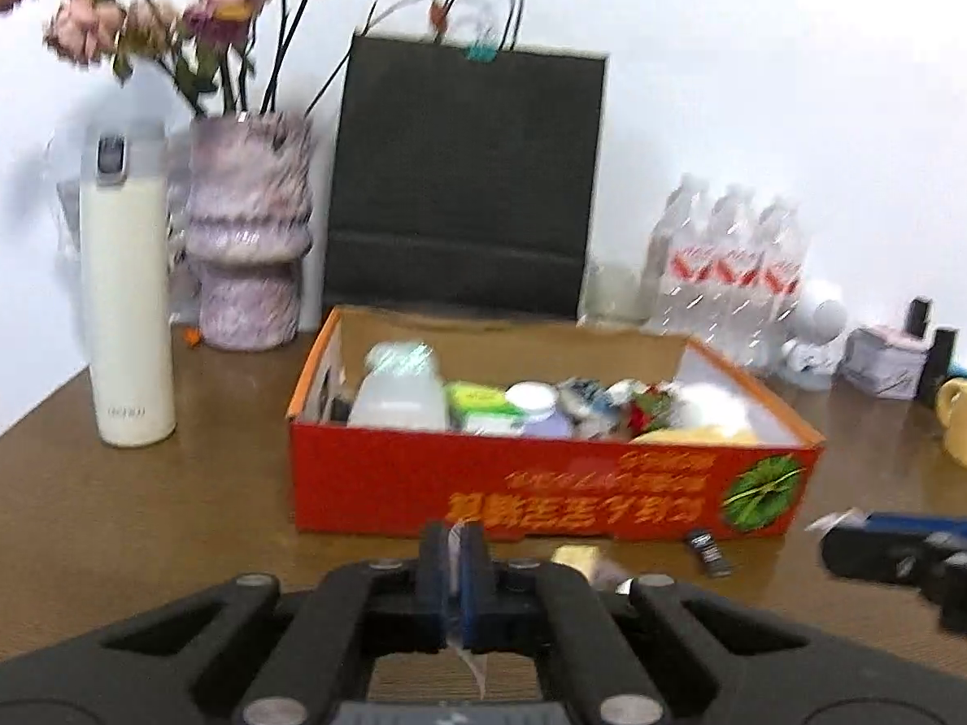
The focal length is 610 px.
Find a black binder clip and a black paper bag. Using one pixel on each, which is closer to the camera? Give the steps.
Black binder clip: at (711, 549), depth: about 34.1 cm
Black paper bag: at (467, 184), depth: about 55.6 cm
Compare the depths: 34.1 < 55.6
Closer: black binder clip
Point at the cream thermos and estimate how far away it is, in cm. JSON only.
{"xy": [127, 297], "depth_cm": 36.1}
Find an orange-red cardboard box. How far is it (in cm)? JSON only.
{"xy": [499, 484], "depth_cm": 32.7}
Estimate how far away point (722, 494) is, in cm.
34.5
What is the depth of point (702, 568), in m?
0.334
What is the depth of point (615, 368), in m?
0.551
